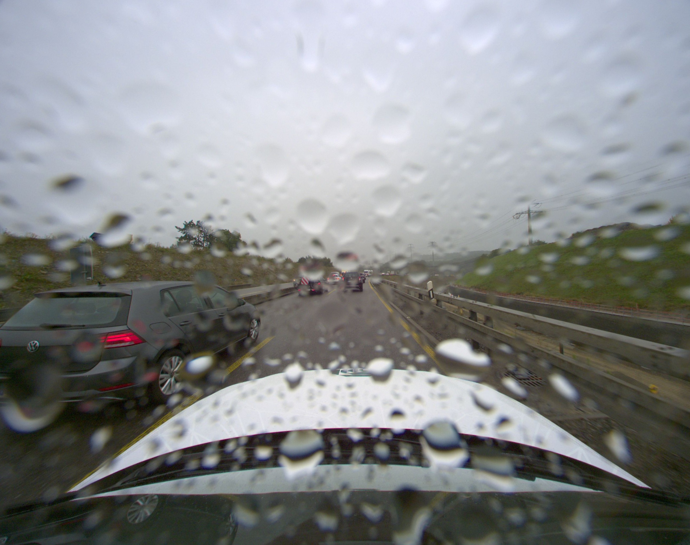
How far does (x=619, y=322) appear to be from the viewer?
138ft

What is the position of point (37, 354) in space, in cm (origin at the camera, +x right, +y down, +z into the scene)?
(-259, 69, 214)

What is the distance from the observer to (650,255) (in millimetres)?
52043

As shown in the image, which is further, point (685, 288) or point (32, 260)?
point (685, 288)

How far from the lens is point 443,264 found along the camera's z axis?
21.9ft

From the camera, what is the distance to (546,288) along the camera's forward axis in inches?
2780

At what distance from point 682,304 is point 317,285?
53482mm

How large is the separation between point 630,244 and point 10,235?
106276mm

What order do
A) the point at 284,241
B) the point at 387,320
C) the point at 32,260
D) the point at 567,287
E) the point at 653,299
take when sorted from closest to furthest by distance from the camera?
the point at 387,320 → the point at 284,241 → the point at 32,260 → the point at 653,299 → the point at 567,287

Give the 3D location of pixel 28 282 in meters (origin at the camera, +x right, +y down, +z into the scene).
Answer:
(-20.47, 0.70, 16.47)

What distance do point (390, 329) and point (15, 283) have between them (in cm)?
2316

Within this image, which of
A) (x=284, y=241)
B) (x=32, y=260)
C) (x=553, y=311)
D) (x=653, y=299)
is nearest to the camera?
(x=284, y=241)

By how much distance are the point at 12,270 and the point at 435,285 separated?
25774 mm

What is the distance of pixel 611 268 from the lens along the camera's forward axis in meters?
57.4

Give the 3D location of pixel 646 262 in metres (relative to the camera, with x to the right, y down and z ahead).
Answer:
(58.83, -1.72, 51.21)

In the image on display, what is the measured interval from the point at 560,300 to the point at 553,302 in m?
3.58

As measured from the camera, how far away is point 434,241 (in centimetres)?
667

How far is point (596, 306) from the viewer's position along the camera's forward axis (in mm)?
46377

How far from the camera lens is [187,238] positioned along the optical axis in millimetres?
69056

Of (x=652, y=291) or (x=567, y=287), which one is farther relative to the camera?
(x=567, y=287)

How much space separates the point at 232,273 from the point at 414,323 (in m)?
42.4

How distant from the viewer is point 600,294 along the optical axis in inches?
2038

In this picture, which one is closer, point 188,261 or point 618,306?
point 188,261
